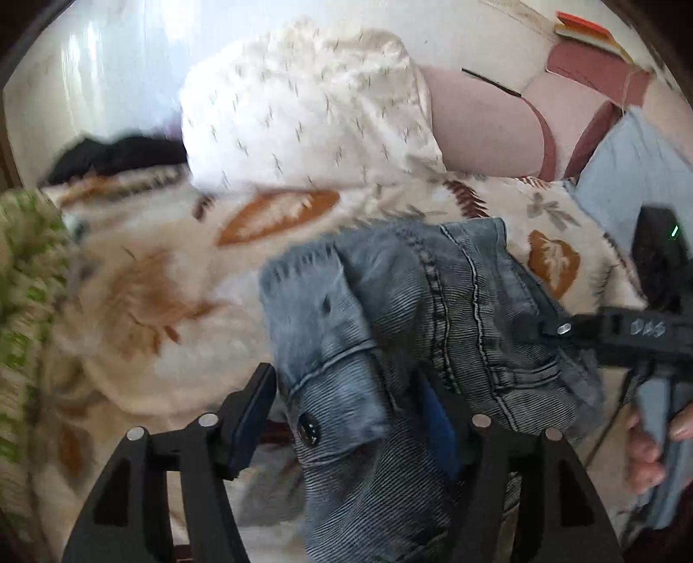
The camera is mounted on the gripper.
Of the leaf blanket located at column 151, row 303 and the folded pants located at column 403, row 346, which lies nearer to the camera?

Pretty sure it's the folded pants.

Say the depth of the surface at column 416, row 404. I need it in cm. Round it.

It's about 9 centimetres away.

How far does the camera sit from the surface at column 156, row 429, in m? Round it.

I'd estimate 0.13 metres.

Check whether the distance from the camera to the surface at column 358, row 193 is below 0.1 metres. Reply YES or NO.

NO

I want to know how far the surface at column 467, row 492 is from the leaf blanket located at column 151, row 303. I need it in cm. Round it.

About 26 centimetres, straight-line.

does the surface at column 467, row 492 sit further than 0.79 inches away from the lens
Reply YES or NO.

YES

